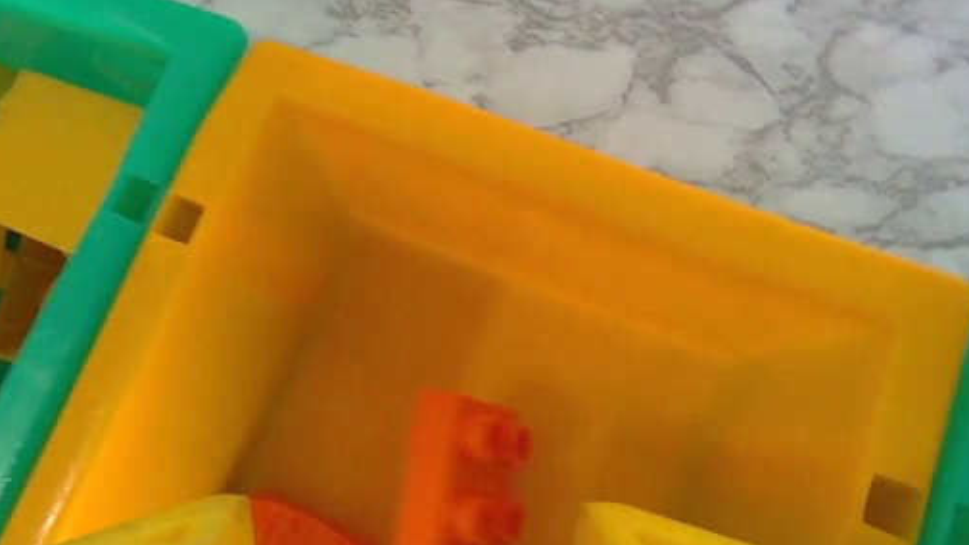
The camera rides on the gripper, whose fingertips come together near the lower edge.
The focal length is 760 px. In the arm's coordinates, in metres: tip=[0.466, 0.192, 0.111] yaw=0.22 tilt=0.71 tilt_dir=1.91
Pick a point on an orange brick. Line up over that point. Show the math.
Orange brick: pixel (461, 494)
Going straight down, the gripper lands at: (444, 511)
Gap right in the picture ~ 0.003 m
Gap up in the picture ~ 0.003 m
Picture right, in the arm's axes = (cos(yaw), sin(yaw)) = (cos(0.22), sin(0.22)) = (0.976, 0.218)
Picture up, in the arm's axes = (-sin(yaw), cos(yaw)) = (-0.218, 0.976)
Move = gap right * picture right + gap up * picture up = 0.003 * (0.976, 0.218) + 0.003 * (-0.218, 0.976) = (0.002, 0.004) m
Target = tip + move = (0.466, 0.192) + (0.002, 0.004) = (0.468, 0.196) m
Length of the move = sqrt(0.002**2 + 0.004**2) = 0.004 m
Lined up before the move (within 0.02 m)? 0.004 < 0.02, so yes
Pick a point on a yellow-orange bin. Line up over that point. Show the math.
Yellow-orange bin: pixel (565, 223)
Going straight down, the gripper lands at: (444, 511)
Gap right in the picture ~ 0.023 m
Gap up in the picture ~ 0.049 m
Picture right, in the arm's axes = (cos(yaw), sin(yaw)) = (cos(0.22), sin(0.22)) = (0.976, 0.218)
Picture up, in the arm's axes = (-sin(yaw), cos(yaw)) = (-0.218, 0.976)
Move = gap right * picture right + gap up * picture up = 0.023 * (0.976, 0.218) + 0.049 * (-0.218, 0.976) = (0.012, 0.053) m
Target = tip + move = (0.466, 0.192) + (0.012, 0.053) = (0.478, 0.245) m
Length of the move = sqrt(0.012**2 + 0.053**2) = 0.054 m
Lined up before the move (within 0.02 m)? 0.054 >= 0.02, so no
